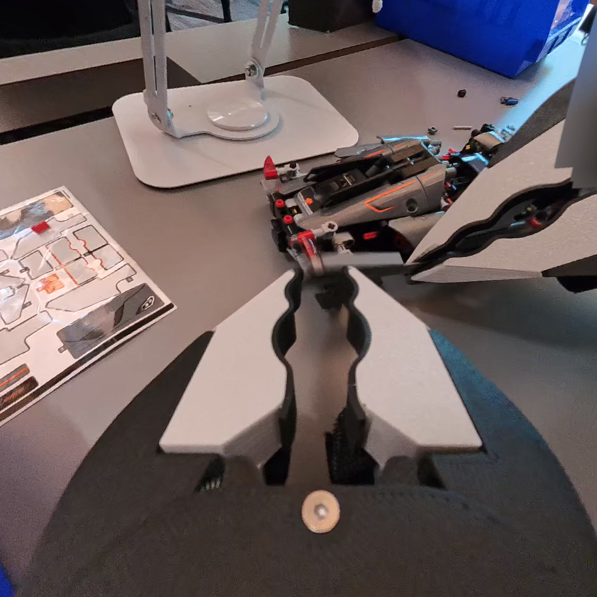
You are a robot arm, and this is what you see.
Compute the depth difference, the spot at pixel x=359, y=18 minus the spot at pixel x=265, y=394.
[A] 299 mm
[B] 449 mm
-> B
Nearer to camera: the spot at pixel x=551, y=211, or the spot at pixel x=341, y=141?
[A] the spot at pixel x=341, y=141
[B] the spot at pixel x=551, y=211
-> B
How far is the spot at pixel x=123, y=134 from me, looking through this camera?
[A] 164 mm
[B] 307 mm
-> B
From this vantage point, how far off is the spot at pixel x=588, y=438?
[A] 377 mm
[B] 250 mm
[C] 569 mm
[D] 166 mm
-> D
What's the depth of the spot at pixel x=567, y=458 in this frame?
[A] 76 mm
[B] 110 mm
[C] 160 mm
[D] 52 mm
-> C
